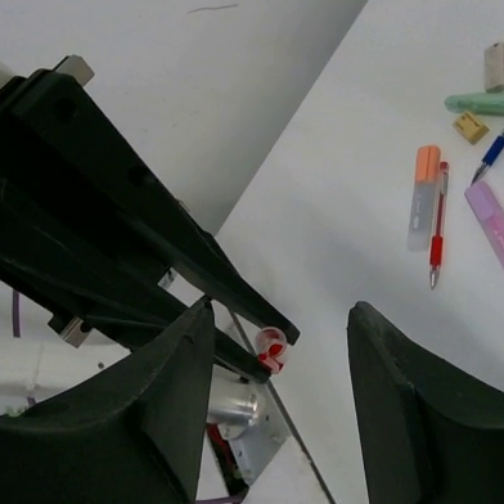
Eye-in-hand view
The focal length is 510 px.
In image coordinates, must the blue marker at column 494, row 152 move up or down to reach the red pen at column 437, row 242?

Down

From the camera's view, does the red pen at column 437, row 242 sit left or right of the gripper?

Right

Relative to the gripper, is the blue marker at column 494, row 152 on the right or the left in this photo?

Right

